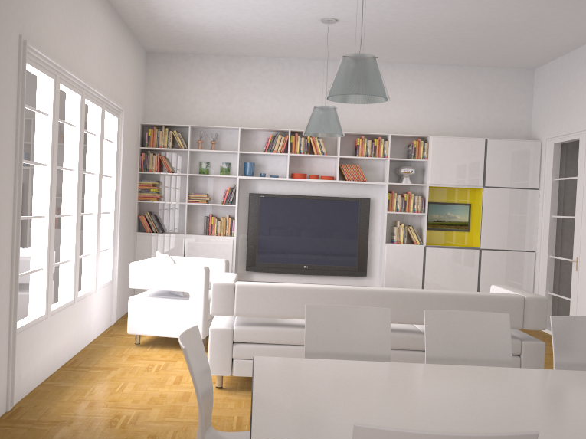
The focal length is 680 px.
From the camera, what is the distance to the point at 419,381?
3.05 meters

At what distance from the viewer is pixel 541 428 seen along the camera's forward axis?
2.46 meters

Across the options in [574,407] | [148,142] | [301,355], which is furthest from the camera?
[148,142]

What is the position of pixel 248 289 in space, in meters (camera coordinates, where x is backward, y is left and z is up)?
(-5.26, 0.35, -0.54)

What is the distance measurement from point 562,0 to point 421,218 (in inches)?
143

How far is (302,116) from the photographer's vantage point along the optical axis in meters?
9.44

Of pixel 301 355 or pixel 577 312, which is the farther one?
pixel 577 312

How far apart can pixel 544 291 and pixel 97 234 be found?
567cm

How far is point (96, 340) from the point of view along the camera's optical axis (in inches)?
270

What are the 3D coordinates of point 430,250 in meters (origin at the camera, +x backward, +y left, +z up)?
(-9.18, -1.83, -0.42)

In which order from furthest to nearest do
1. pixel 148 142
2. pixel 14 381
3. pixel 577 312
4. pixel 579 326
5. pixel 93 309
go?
pixel 148 142
pixel 577 312
pixel 93 309
pixel 14 381
pixel 579 326

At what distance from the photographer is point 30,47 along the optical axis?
4587 millimetres

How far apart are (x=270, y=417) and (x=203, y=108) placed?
7.42 m

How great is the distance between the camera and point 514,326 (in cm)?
537

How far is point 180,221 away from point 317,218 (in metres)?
1.89

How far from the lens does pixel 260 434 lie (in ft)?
7.27

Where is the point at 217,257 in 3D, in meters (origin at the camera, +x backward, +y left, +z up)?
(-9.05, 1.02, -0.50)

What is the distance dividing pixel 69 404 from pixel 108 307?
2.86 m

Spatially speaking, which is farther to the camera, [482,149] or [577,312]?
[482,149]

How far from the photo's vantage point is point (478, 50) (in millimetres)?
8616

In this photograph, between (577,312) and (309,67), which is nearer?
(577,312)

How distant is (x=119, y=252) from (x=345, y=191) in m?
3.20

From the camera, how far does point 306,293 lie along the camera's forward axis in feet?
17.3
